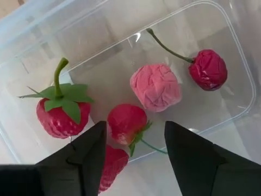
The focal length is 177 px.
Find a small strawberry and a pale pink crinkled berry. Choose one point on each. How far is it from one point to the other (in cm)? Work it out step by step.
Small strawberry: at (127, 122), depth ≈ 10.9 cm
Pale pink crinkled berry: at (155, 87), depth ≈ 10.3 cm
Difference in the image plane ≈ 2.7 cm
Depth difference = 10.9 - 10.3 = 0.6 cm
Total distance = √(difference in the image plane² + depth difference²) = √(2.7² + 0.6²) = 2.8 cm
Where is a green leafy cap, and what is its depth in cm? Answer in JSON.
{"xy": [72, 110], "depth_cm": 10.1}
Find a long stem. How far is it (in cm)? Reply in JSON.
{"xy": [168, 49], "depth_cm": 11.7}
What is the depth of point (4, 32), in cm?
12.5
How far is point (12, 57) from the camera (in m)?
0.128
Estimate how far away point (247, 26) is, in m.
0.111
